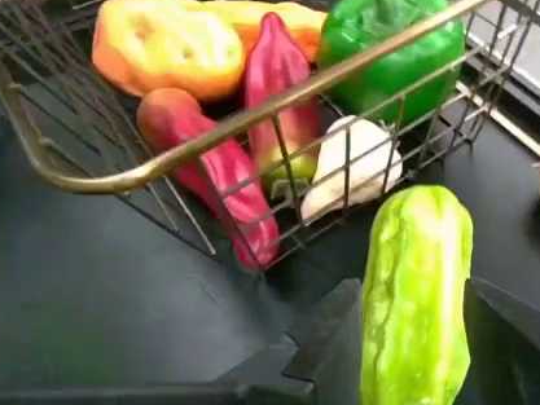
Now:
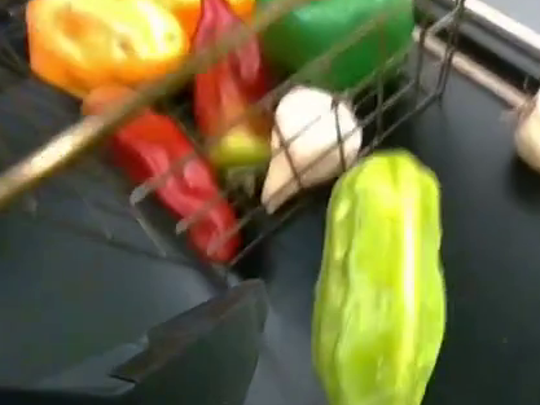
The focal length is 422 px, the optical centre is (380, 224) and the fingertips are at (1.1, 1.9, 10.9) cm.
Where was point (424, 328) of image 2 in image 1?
[458, 350]
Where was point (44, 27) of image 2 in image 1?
[115, 26]
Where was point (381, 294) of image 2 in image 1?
[422, 313]
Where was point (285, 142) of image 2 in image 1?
[346, 164]
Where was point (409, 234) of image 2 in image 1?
[450, 262]
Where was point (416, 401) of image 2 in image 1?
out of view
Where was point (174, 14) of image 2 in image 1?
[236, 33]
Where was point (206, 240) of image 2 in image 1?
[252, 243]
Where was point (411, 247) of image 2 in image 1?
[450, 274]
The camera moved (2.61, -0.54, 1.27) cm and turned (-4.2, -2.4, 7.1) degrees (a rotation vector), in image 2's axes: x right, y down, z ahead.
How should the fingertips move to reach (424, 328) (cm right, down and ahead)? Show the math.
In image 1: (458, 350)
Lens distortion: small
Corrected for the turn = (458, 350) rotated by (4.2, 2.4, -7.1) degrees = (488, 307)
Shift in x = 488 − 424 = 64 px
Pixels from centre = 488 − 380 = 108 px
Depth = (focal length × move right − pixels from centre × move ahead) / shift = (422 × 2.61 − 108 × 1.27) / 64 = (1101.42 − 137.16) / 64 = 964.26 / 64 = 15.1 cm
Right of the camera = (x − centre x) × depth / focal length = (424 − 380) × 15.1 / 422 = 1.6 cm
Down from the camera = (y − centre y) × depth / focal length = (328 − 224) × 15.1 / 422 = 3.7 cm
Offset = (right, down, depth) − fingertips = (1.6, 3.7, 15.1) − (1.1, 1.9, 10.9) = (0.5, 1.8, 4.2) cm
Between the fingers? no
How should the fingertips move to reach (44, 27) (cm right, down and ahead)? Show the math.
In image 1: (115, 26)
Lens distortion: small
Corrected for the turn = (115, 26) rotated by (4.2, 2.4, -7.1) degrees = (106, 27)
Shift in x = 106 − 44 = 62 px
Pixels from centre = 106 − 380 = -274 px
Depth = (focal length × move right − pixels from centre × move ahead) / shift = (422 × 2.61 − (-274) × 1.27) / 62 = (1101.42 − (-347.98)) / 62 = 1449.4 / 62 = 23.4 cm
Right of the camera ≈ -18.9 cm
Down from the camera ≈ -11.1 cm
Offset = (right, down, depth) − fingertips = (-18.9, -11.1, 23.4) − (1.1, 1.9, 10.9) = (-20.0, -13.0, 12.5) cm
Between the fingers? no
